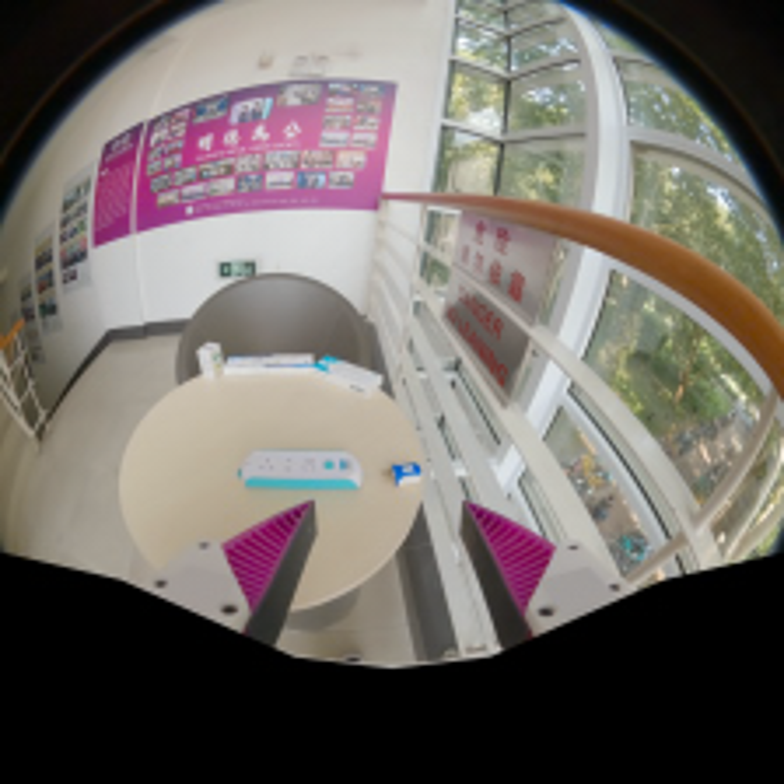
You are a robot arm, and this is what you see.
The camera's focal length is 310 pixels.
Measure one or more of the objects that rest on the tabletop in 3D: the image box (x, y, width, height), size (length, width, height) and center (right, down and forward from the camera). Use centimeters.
- white power strip: [238, 452, 122, 38], [18.9, 5.6, 3.2], [-14.6, 12.9, 45.8] cm
- small blue box: [392, 462, 28, 24], [4.0, 2.5, 2.2], [2.3, 13.7, 49.1] cm

